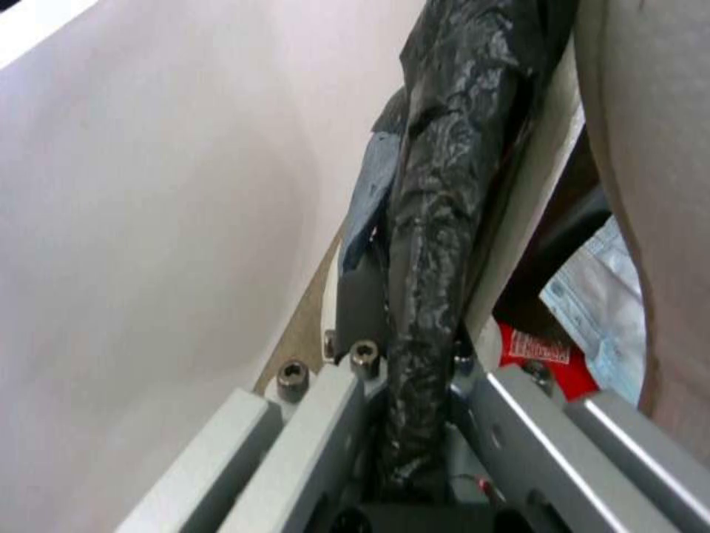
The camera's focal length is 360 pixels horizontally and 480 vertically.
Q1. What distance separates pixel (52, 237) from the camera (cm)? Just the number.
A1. 19.8

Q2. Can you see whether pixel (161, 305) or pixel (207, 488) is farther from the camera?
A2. pixel (161, 305)

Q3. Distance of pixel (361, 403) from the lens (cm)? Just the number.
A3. 9.2

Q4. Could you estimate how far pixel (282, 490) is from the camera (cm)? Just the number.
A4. 6.6

